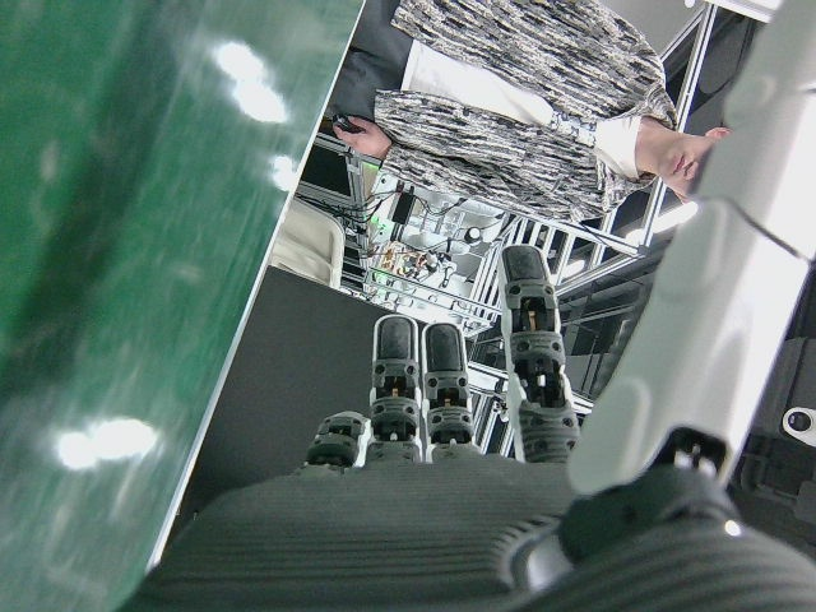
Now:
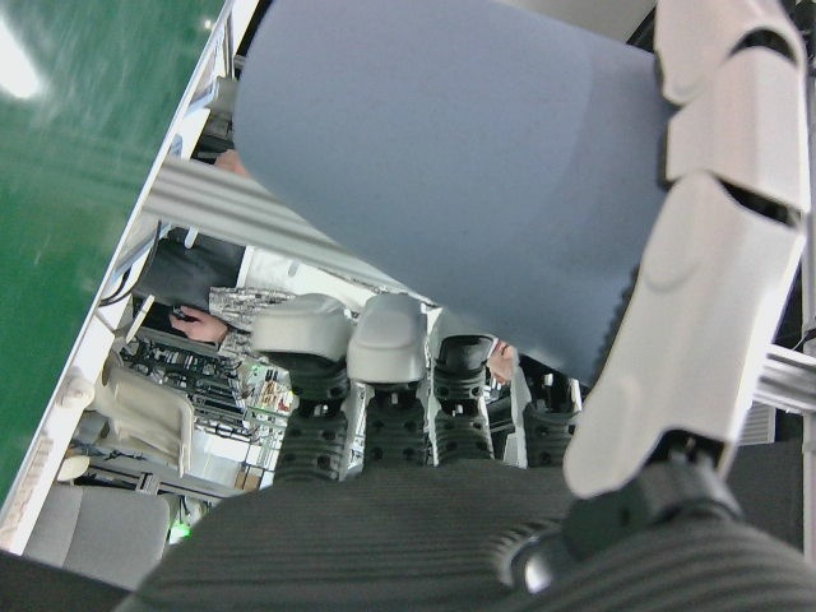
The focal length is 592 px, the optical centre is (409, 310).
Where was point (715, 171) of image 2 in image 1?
moved
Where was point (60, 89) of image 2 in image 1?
out of view
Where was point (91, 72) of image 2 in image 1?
out of view
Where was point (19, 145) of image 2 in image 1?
out of view
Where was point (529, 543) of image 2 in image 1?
on the gripper
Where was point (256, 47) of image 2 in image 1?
out of view
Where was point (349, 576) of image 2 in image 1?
moved
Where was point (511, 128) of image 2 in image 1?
out of view
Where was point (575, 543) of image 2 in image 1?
on the gripper
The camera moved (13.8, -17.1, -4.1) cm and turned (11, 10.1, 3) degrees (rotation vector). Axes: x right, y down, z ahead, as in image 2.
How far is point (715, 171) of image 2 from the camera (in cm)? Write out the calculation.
Same point in image 1: it moved, so can't triangulate
Depth ≈ 7.6 cm
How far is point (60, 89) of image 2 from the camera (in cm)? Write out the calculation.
Same point in image 1: out of view, so can't triangulate
Depth ≈ 27.4 cm
